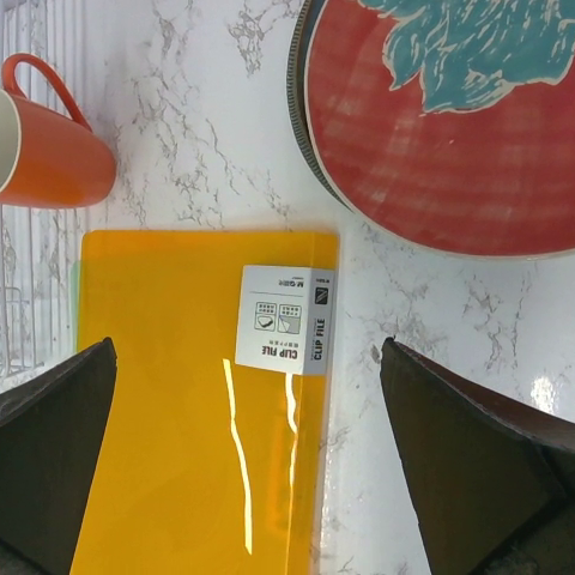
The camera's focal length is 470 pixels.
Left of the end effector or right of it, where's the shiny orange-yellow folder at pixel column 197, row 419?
left

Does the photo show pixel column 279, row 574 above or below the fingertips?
below

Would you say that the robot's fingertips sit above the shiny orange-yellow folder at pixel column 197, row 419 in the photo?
yes

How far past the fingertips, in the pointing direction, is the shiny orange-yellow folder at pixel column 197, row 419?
7.4cm

